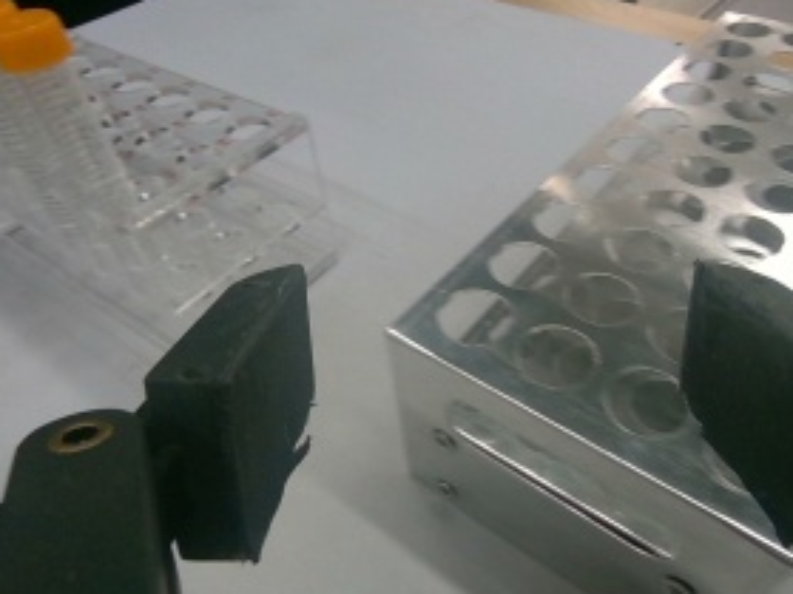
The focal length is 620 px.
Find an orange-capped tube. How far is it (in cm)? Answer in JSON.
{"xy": [27, 38], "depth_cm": 17.4}
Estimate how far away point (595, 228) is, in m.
0.181
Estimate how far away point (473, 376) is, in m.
0.146
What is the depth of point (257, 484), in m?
0.076
